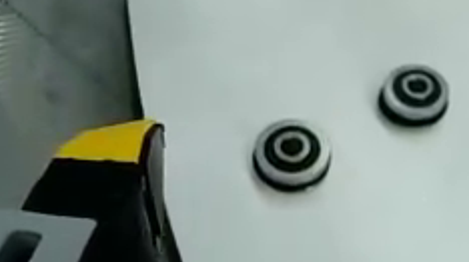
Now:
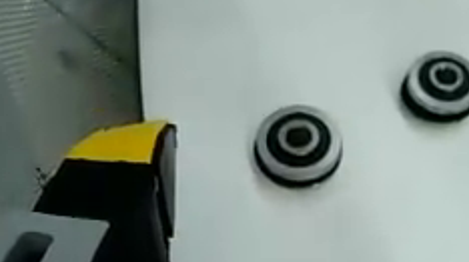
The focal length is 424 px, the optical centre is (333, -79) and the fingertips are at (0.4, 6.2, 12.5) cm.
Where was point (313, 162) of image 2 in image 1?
[305, 168]
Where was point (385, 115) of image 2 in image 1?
[365, 122]
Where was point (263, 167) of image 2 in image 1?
[261, 174]
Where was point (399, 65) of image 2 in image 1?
[375, 77]
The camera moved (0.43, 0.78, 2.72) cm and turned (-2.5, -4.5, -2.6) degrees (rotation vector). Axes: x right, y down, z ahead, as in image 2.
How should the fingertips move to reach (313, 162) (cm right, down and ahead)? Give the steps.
Match in image 1: (305, 168)
Lens distortion: too large to triangulate
Depth ~ 17.4 cm
Right of the camera ~ -0.9 cm
Down from the camera ~ 11.2 cm
Offset = (right, down, depth) - fingertips = (-0.9, 11.2, 17.4) - (0.4, 6.2, 12.5) = (-1.3, 5.0, 4.9) cm
Between the fingers? no
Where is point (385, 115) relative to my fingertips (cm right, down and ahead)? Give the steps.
Match in image 1: (365, 122)
Lens distortion: too large to triangulate
Depth ~ 21.6 cm
Right of the camera ~ 2.9 cm
Down from the camera ~ 10.7 cm
Offset = (right, down, depth) - fingertips = (2.9, 10.7, 21.6) - (0.4, 6.2, 12.5) = (2.5, 4.5, 9.1) cm
Between the fingers? no
